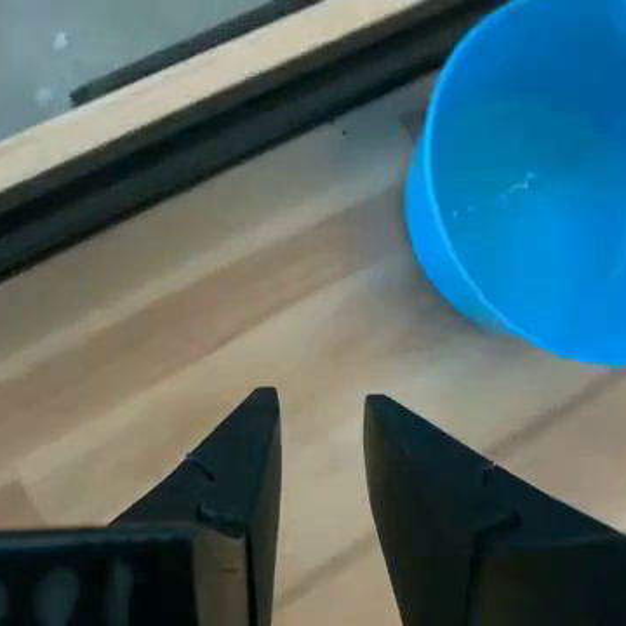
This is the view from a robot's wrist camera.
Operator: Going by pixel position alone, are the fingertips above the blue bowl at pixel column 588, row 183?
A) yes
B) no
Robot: B
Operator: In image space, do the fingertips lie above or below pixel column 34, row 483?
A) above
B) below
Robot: A
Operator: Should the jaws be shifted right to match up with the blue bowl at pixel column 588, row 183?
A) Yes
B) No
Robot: A
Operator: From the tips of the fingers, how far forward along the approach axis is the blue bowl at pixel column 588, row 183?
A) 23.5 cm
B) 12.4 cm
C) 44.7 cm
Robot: B
